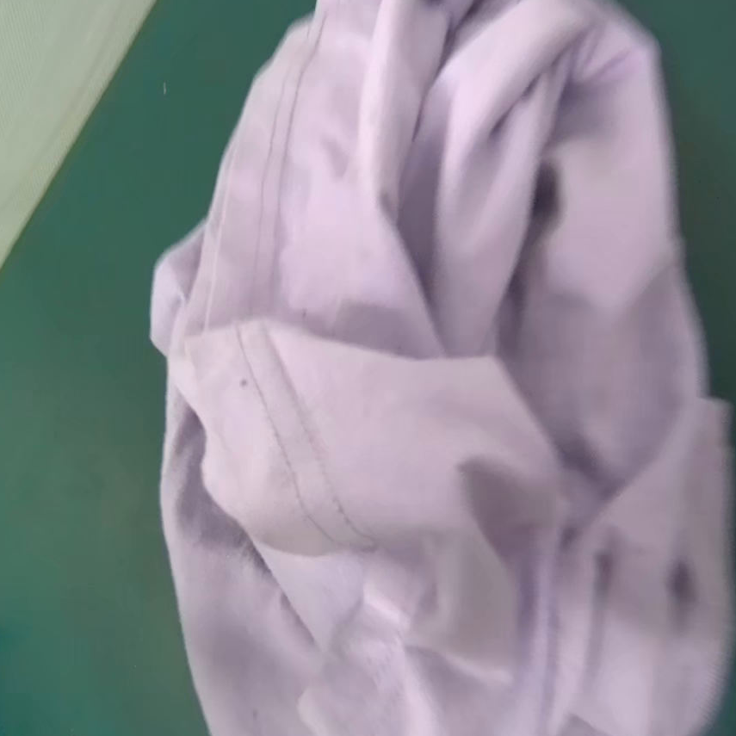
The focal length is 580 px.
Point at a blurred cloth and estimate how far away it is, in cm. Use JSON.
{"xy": [440, 449], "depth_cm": 13.9}
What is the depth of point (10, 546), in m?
0.33
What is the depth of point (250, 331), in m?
0.15
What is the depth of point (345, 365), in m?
0.14
